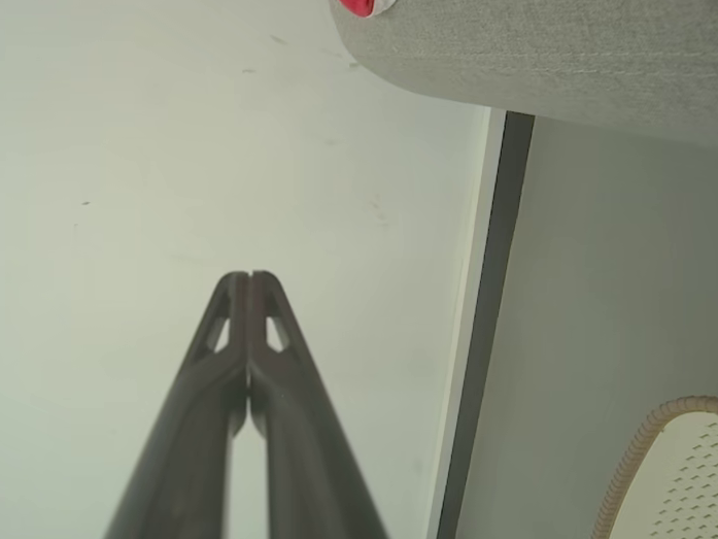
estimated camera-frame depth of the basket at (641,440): 42 centimeters
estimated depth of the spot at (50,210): 57 centimeters
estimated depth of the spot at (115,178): 58 centimeters
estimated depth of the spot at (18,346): 62 centimeters
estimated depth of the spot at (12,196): 54 centimeters
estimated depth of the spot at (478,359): 85 centimeters
